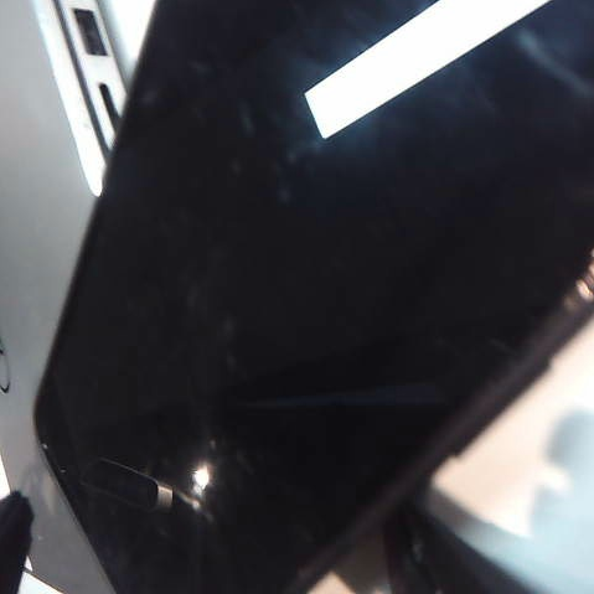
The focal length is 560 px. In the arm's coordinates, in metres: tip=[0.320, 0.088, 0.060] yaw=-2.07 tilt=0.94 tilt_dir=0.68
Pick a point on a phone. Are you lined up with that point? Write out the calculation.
Phone: at (356, 284)
Where the gripper would land if lowered straight down: (239, 501)
Gap right in the picture: about 0.015 m
Gap up in the picture: about 0.041 m
Picture right, in the arm's axes = (cos(yaw), sin(yaw)) = (cos(-2.07), sin(-2.07)) = (-0.479, -0.878)
Picture up, in the arm's axes = (-sin(yaw), cos(yaw)) = (0.878, -0.479)
Move = gap right * picture right + gap up * picture up = 0.015 * (-0.479, -0.878) + 0.041 * (0.878, -0.479) = (0.029, -0.033) m
Goal = tip + move = (0.320, 0.088) + (0.029, -0.033) = (0.349, 0.055) m
Length of the move = sqrt(0.029^2 + (-0.033)^2) = 0.044 m
Lined up (within 0.02 m)? 0.044 >= 0.02, so no
